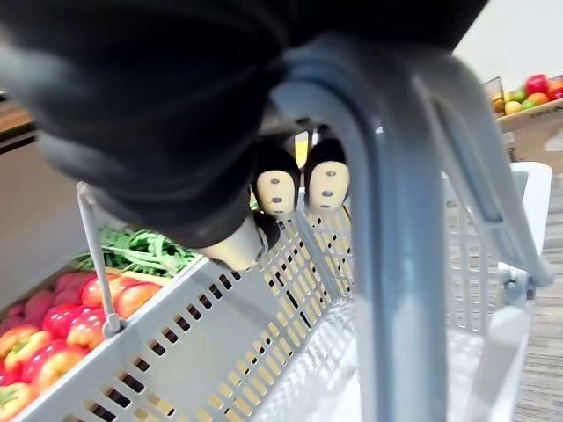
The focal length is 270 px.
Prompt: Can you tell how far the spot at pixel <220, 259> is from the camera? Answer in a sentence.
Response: From the lens, the spot at pixel <220, 259> is about 10.3 centimeters away.

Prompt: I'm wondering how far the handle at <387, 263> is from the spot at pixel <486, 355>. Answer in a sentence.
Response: The estimated distance from the handle at <387, 263> to the spot at pixel <486, 355> is 15.8 centimeters.

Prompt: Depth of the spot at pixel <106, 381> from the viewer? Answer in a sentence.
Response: The estimated depth of the spot at pixel <106, 381> from the camera is 21.0 centimeters.

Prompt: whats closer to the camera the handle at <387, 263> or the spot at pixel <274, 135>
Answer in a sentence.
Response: In the comparison between the handle at <387, 263> and the spot at pixel <274, 135>, the closer to the camera is the handle at <387, 263>.

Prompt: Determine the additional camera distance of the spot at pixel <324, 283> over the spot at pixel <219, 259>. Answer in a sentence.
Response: Along the optical axis, the spot at pixel <324, 283> is offset behind the spot at pixel <219, 259> by 27.8 centimeters.

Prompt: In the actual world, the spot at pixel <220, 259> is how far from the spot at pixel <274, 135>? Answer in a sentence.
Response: Measured point to point, the spot at pixel <220, 259> and the spot at pixel <274, 135> are 5.2 centimeters apart.

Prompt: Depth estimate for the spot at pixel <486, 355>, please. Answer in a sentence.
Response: The z-distance from the camera to the spot at pixel <486, 355> is 15.2 centimeters.

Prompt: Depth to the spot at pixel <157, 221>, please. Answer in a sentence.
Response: The camera sees the spot at pixel <157, 221> at a depth of 7.3 centimeters.

